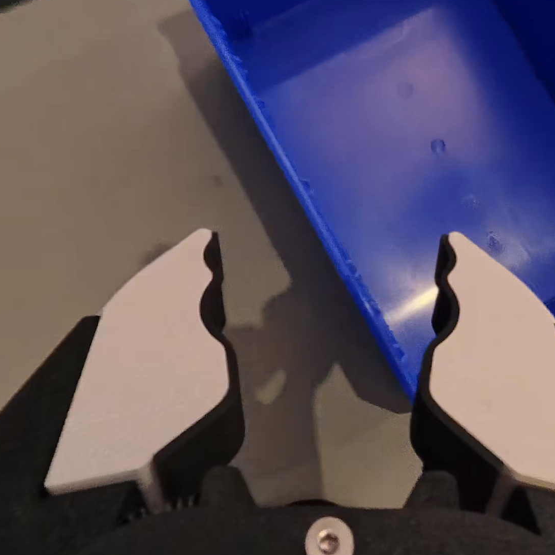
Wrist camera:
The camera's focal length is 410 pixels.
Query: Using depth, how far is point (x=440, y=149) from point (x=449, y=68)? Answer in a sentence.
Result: A straight line from point (x=440, y=149) to point (x=449, y=68) would be 0.059 m long.
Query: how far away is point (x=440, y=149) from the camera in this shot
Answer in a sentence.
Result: Seen from the camera, point (x=440, y=149) lies at a depth of 0.265 m.
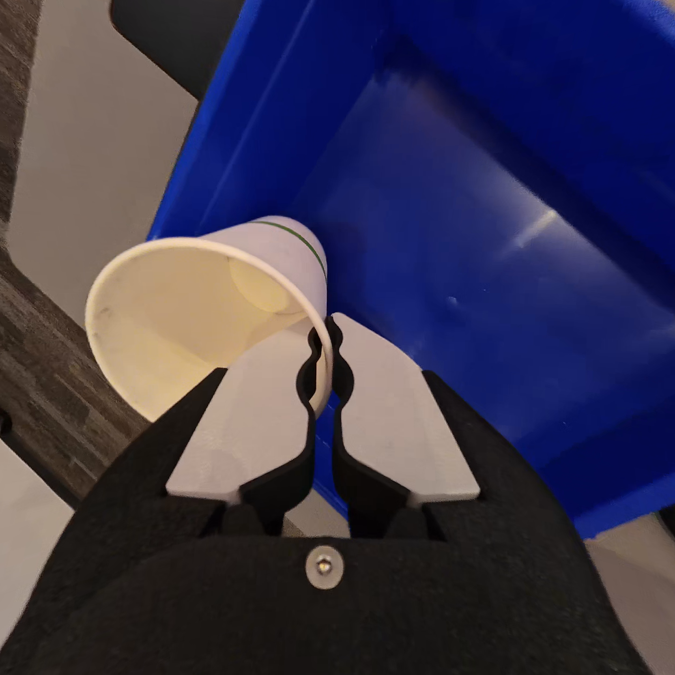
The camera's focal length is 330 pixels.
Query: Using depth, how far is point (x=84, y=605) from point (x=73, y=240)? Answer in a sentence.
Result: A straight line from point (x=84, y=605) to point (x=73, y=240) would be 0.380 m long.
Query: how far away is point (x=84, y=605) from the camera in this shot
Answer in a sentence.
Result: Seen from the camera, point (x=84, y=605) lies at a depth of 0.045 m.
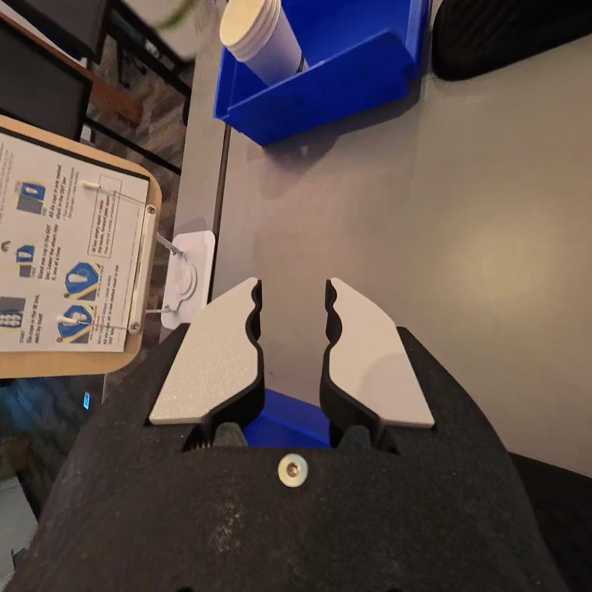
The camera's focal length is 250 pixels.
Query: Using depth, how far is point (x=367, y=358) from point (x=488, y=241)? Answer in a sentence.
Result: A straight line from point (x=367, y=358) to point (x=488, y=241) would be 0.276 m long.
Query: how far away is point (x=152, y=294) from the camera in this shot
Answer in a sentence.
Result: Seen from the camera, point (x=152, y=294) lies at a depth of 2.054 m.
